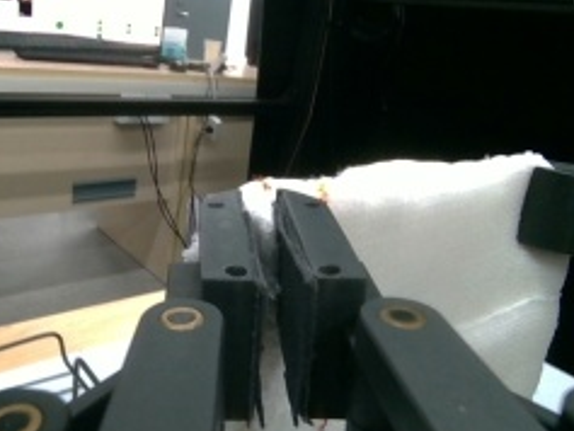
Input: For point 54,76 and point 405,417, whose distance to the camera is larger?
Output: point 54,76
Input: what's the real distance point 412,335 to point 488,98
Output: around 1.40 meters
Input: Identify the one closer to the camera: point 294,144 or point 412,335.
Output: point 412,335
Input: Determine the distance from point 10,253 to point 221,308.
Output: around 2.02 meters
